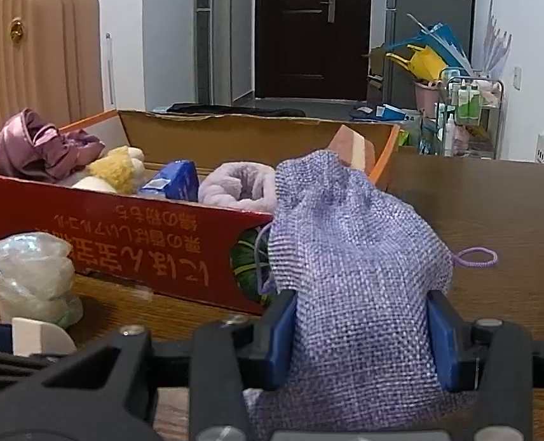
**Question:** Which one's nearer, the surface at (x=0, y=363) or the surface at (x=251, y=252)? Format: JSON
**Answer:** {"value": "surface at (x=0, y=363)"}

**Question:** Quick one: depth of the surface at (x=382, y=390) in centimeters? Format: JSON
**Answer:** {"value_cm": 11.4}

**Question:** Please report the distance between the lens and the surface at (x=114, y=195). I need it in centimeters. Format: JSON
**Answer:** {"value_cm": 28.3}

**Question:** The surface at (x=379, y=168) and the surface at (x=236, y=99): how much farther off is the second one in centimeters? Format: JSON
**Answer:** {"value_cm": 420.8}

